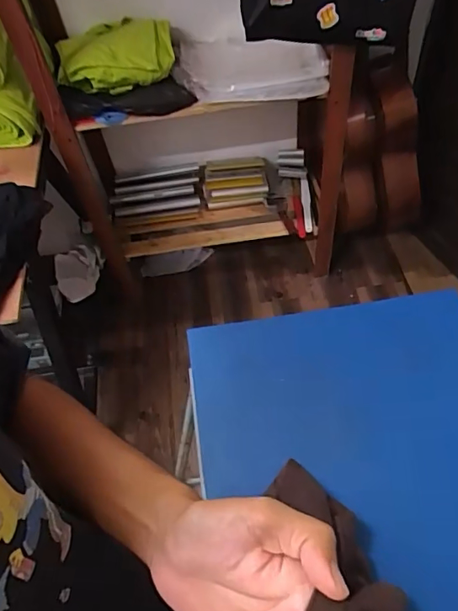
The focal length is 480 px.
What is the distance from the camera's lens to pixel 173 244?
179.3 cm

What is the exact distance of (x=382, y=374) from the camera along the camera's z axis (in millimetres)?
822

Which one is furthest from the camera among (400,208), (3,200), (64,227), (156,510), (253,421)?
(64,227)

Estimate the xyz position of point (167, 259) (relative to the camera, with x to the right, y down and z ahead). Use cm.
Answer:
(-25.8, -19.1, 200.8)

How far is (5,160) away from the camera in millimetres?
1310

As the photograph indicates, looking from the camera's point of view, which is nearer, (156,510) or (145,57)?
(156,510)

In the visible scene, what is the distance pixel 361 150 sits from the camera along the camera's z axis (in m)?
1.522

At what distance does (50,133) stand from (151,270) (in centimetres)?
82.0

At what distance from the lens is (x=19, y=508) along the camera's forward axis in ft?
0.862

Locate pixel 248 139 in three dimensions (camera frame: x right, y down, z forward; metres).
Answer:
(0.075, -0.632, 1.829)

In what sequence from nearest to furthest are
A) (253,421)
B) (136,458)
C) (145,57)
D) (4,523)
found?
(4,523), (136,458), (253,421), (145,57)

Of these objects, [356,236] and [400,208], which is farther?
[356,236]

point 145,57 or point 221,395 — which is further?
point 145,57

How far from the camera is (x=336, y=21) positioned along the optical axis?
114.0 cm

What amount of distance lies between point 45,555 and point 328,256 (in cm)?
176.9

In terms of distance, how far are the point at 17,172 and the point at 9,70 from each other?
10.02 inches

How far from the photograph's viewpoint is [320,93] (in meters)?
1.328

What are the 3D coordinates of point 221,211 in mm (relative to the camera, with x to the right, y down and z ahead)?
(-31, -359, 1843)

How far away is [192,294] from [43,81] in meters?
1.078

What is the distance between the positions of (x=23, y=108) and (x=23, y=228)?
39.5 cm

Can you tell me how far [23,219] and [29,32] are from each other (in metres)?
0.416

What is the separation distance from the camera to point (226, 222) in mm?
1821

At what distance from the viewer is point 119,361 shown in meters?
1.890
